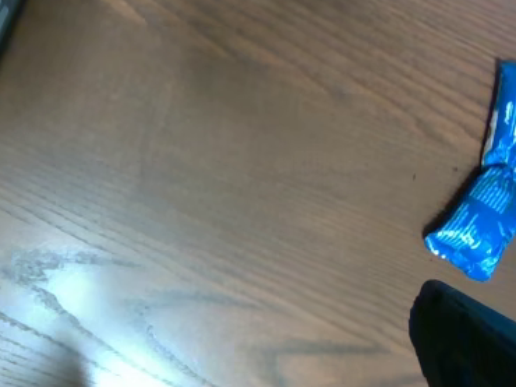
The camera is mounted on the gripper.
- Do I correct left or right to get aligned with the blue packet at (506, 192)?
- right
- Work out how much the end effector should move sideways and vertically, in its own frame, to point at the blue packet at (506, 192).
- It's 10.1 in to the right and 4.9 in down.
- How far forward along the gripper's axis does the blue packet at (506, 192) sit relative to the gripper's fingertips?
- 9.5 in in the pointing direction.
